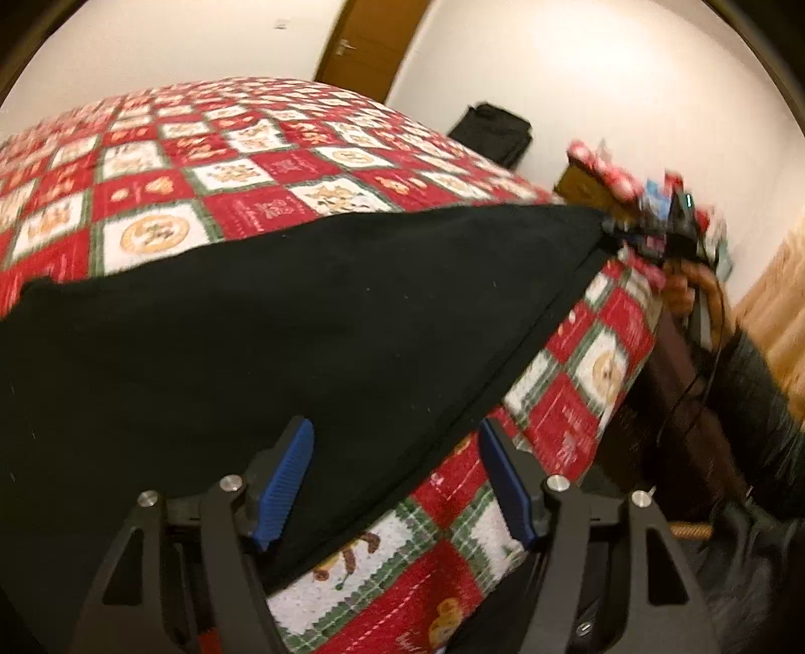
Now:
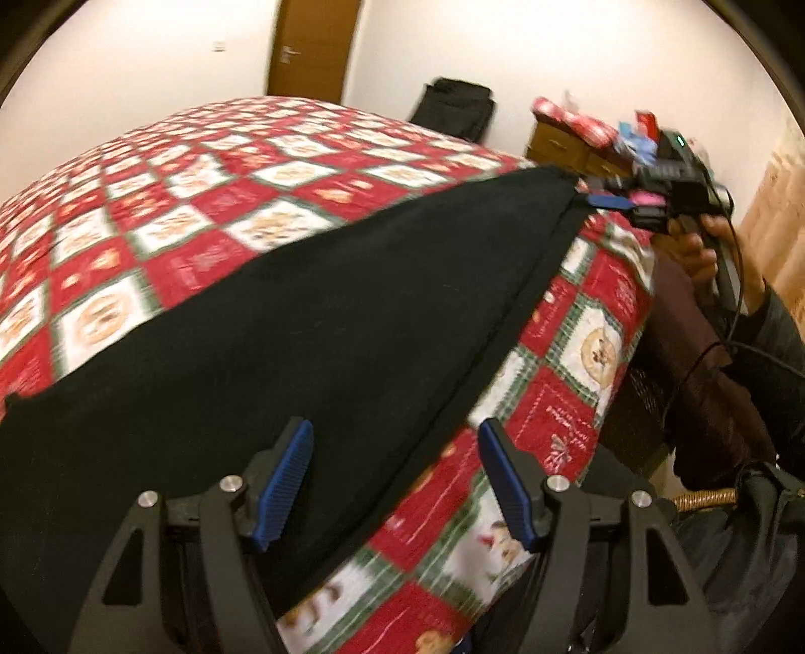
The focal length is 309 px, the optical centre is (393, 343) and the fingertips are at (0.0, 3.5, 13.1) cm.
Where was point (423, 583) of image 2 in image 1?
[455, 543]
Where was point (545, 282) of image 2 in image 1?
[570, 305]
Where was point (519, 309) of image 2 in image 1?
[548, 321]
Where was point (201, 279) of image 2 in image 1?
[265, 224]
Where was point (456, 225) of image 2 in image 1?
[501, 237]
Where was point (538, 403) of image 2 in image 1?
[555, 403]
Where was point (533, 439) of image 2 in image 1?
[549, 433]
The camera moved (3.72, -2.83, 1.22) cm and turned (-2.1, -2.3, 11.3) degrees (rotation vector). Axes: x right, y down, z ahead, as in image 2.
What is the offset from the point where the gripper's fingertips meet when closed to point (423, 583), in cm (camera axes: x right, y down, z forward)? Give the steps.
Match in image 1: (455, 543)
Lens distortion: too large to triangulate
Depth by eye: about 11.1 cm
Right of the camera: about 1.4 cm
Down from the camera: about 11.2 cm
Offset = (right, down, depth) - fingertips = (1.4, 11.2, 11.1) - (0.0, 3.5, 13.1) = (1.4, 7.7, -2.0) cm
Would the fingertips close on that exact spot? no
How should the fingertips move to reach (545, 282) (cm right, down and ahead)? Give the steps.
Match in image 1: (570, 305)
Lens distortion: too large to triangulate
Depth by eye: about 23.9 cm
Right of the camera: about 13.1 cm
Down from the camera: about -5.2 cm
Offset = (right, down, depth) - fingertips = (13.1, -5.2, 23.9) - (0.0, 3.5, 13.1) = (13.1, -8.7, 10.8) cm
Would the fingertips close on that exact spot? no
